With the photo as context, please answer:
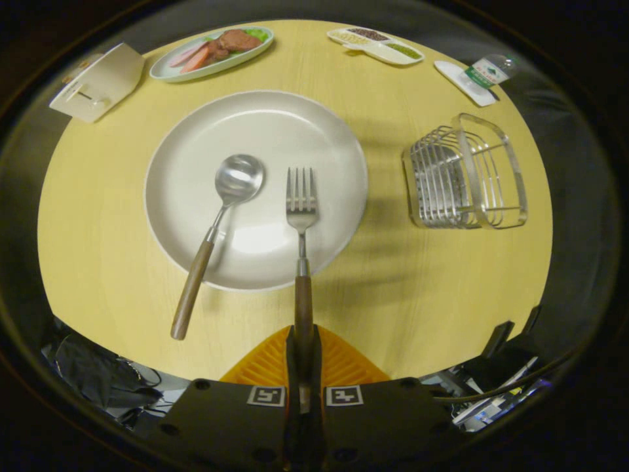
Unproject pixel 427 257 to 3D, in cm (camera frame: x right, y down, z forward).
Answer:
(12.2, 2.5, 20.8)

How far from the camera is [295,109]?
0.182 m

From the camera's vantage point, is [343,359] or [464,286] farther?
[464,286]

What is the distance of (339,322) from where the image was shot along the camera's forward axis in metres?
0.197

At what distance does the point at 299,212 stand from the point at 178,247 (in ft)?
0.399

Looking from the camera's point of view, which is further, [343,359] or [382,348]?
[382,348]

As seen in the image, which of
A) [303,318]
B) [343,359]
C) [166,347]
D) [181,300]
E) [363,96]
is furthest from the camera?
[363,96]

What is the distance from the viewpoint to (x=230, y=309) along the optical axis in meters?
0.191

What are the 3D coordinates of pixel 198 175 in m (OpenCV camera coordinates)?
(-0.115, -0.071, 0.186)

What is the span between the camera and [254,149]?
0.627ft

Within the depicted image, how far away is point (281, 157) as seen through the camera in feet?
0.635

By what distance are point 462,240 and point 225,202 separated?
0.263m

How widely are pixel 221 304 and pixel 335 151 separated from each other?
207 millimetres

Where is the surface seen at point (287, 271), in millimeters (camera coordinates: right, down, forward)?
(-23, 35, 181)

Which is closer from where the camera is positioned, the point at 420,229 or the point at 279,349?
the point at 279,349

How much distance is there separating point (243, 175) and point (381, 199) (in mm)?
137

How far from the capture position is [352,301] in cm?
20.0

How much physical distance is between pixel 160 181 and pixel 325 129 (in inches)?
6.94

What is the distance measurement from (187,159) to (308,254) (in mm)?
168

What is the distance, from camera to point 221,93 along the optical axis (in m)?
0.197

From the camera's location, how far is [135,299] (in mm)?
179

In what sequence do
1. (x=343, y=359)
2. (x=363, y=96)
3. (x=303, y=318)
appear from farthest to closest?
(x=363, y=96) → (x=303, y=318) → (x=343, y=359)

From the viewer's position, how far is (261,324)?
193mm
